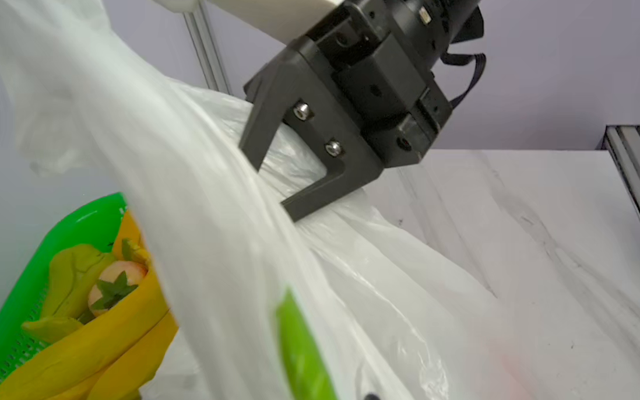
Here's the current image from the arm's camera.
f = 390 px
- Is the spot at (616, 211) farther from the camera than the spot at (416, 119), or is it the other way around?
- the spot at (616, 211)
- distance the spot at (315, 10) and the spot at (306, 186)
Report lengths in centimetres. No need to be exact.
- 7 cm
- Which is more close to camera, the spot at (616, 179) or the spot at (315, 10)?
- the spot at (315, 10)
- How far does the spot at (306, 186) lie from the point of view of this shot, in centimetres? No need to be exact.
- 19 cm
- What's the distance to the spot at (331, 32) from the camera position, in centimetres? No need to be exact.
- 17 cm
